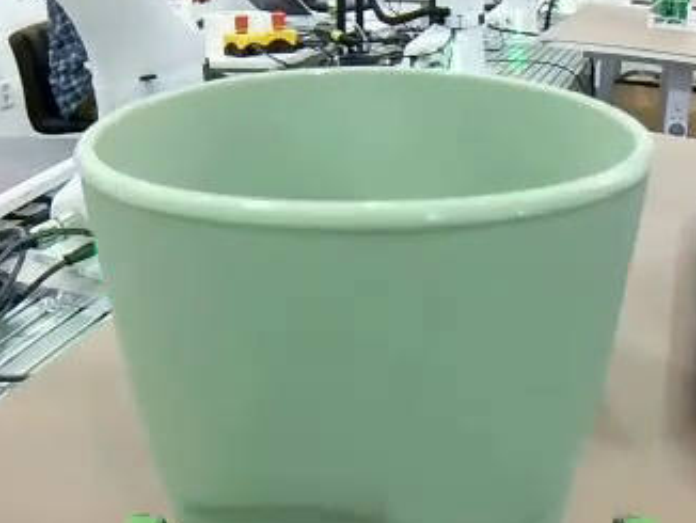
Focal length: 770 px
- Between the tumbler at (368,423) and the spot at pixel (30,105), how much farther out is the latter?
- About 231.8 centimetres
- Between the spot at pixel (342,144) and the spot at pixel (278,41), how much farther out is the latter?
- About 171.5 centimetres
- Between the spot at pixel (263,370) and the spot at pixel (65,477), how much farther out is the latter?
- About 19.2 centimetres
